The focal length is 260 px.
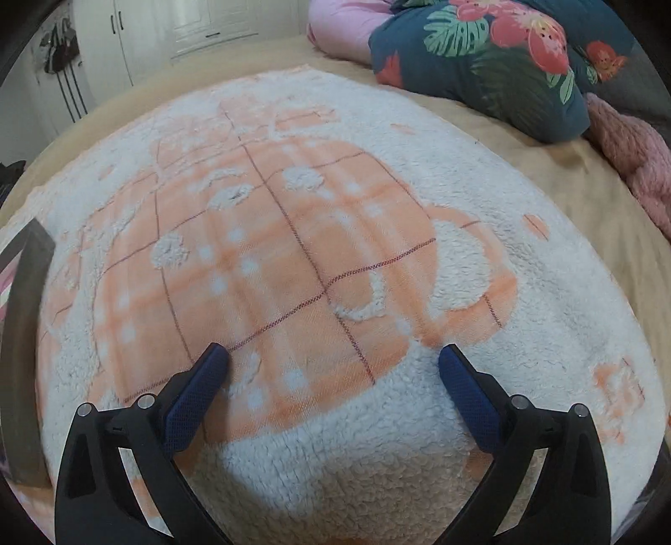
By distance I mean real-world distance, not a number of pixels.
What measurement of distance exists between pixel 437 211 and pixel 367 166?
0.054m

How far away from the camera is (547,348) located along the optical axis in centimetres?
8.7

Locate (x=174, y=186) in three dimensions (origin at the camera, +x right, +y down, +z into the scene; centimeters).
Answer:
(-11.3, -6.4, 15.0)

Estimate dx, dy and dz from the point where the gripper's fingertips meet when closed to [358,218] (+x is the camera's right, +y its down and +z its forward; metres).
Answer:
(0.012, -0.066, 0.000)

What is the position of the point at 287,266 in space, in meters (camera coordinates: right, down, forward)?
(-0.021, -0.004, 0.115)

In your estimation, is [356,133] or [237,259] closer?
[237,259]

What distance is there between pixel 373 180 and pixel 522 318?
0.373 ft

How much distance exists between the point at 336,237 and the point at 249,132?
0.465 feet

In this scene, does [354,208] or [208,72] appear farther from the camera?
[208,72]

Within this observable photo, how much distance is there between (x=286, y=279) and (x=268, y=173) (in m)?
0.081

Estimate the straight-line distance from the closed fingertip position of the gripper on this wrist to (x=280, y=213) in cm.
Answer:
7.5

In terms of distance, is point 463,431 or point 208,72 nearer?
point 463,431

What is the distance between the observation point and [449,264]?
114 mm

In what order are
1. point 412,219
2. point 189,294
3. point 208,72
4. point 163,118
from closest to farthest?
point 189,294
point 412,219
point 163,118
point 208,72

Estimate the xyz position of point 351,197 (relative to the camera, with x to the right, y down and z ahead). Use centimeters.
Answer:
(1.0, -4.3, 13.8)

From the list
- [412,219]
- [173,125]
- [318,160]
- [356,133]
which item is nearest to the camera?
[412,219]

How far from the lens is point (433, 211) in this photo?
13.3 centimetres

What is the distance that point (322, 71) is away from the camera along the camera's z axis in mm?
341

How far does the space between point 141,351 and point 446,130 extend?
0.910 feet

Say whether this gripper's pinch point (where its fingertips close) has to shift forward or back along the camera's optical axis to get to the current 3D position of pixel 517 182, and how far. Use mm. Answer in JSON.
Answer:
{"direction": "forward", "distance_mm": 26}

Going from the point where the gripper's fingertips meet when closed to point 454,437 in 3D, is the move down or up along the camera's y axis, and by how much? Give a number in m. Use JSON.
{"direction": "down", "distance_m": 0.023}

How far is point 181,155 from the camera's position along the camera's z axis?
0.173 m

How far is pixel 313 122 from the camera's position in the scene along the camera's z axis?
193 millimetres

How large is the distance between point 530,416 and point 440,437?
0.117ft

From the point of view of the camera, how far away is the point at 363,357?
0.303 ft

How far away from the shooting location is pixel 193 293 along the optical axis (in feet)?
0.351

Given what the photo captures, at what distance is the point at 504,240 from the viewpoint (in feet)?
0.404
